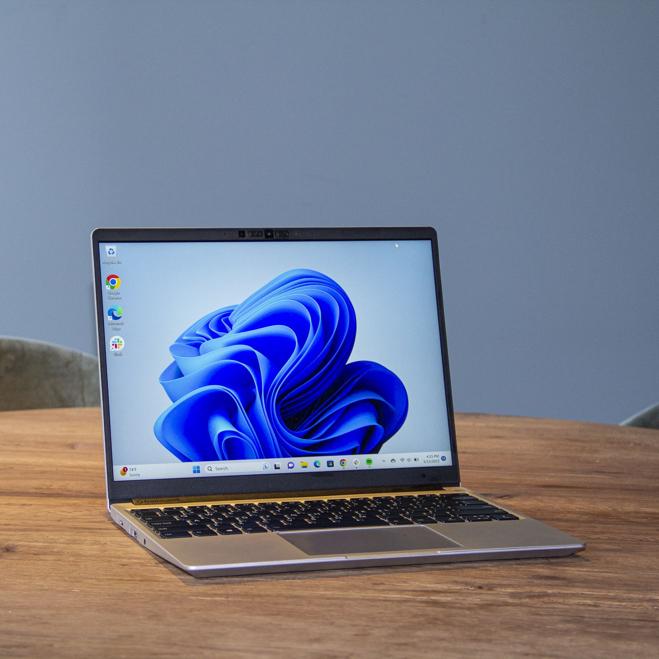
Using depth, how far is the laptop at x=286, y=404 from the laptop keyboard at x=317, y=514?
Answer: approximately 0.11 m
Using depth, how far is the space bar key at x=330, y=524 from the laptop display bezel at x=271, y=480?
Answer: approximately 0.11 m
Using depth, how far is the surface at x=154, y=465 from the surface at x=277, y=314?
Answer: approximately 0.16 m
